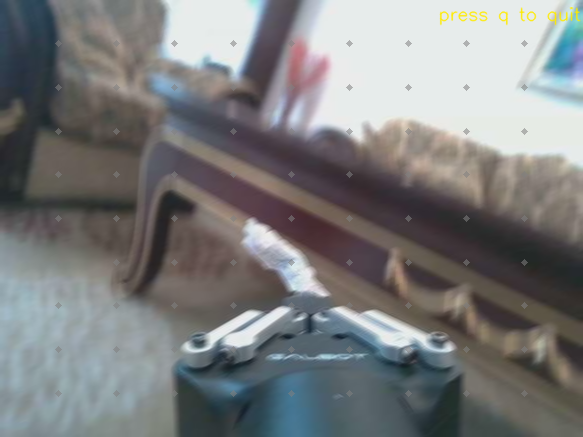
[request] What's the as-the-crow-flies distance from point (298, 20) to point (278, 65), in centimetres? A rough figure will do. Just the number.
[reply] 36
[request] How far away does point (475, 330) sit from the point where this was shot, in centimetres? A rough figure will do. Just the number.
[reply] 48
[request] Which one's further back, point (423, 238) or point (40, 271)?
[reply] point (40, 271)
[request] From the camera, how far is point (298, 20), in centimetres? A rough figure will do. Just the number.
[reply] 276
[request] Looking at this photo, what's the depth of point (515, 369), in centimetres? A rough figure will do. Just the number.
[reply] 46
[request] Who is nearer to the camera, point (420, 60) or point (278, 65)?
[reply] point (420, 60)
